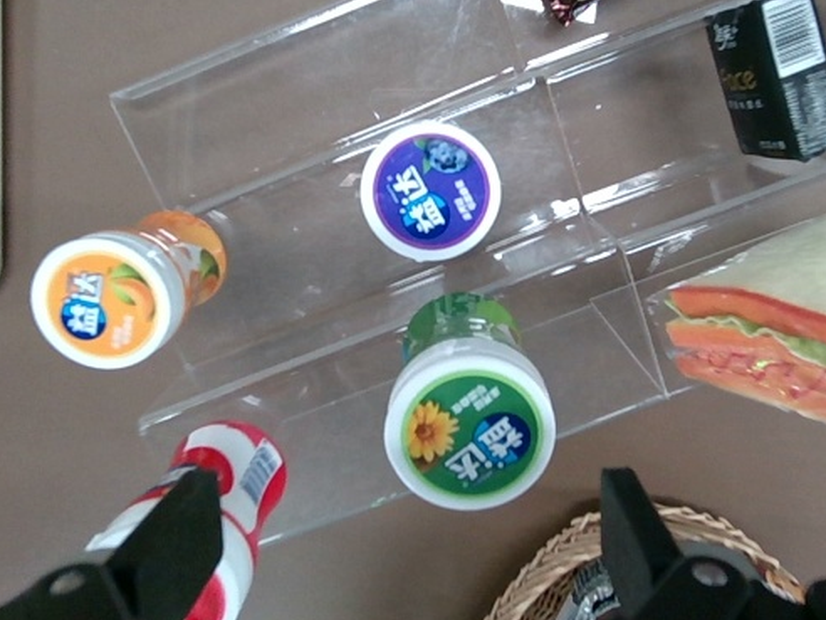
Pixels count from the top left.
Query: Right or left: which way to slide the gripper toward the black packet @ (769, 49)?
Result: right
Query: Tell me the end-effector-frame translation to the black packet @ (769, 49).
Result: Right: 142mm, up: 124mm, forward: 136mm
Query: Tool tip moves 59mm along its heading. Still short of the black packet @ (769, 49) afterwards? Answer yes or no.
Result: Yes
